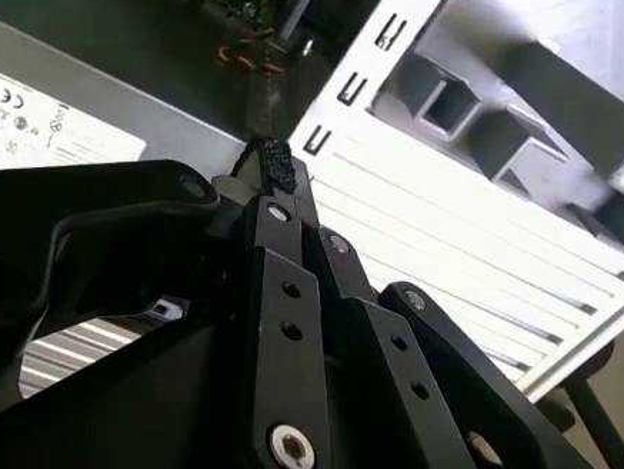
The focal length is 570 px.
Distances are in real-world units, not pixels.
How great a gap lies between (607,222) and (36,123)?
0.391 metres

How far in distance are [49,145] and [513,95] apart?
0.291 m

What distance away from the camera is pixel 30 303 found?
65 millimetres

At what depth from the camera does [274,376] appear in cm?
7.2

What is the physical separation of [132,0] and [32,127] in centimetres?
10.3

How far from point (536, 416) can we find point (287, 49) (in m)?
0.235

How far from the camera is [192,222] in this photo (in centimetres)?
10.3

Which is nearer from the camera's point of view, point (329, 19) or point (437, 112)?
point (329, 19)

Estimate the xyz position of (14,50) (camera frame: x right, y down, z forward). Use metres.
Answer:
(-0.105, -0.065, 0.186)

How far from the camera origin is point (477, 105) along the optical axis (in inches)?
13.21

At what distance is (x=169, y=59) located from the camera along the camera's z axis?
23.6 cm

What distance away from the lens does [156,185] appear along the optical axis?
0.328ft

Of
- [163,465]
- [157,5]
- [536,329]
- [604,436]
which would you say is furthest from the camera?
[604,436]

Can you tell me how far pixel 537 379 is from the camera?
1.816 feet

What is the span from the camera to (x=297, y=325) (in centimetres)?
8.5

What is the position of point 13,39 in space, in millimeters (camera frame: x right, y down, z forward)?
(-105, -68, 184)

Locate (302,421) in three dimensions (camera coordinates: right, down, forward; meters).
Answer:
(-0.001, 0.022, 0.069)

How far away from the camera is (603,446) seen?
1.544 meters

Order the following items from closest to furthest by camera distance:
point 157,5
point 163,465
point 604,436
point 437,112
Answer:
1. point 163,465
2. point 157,5
3. point 437,112
4. point 604,436

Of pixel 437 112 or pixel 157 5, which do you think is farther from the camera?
pixel 437 112

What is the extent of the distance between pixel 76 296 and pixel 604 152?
250 mm

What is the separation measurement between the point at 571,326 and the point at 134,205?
50.0cm

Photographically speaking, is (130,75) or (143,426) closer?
(143,426)
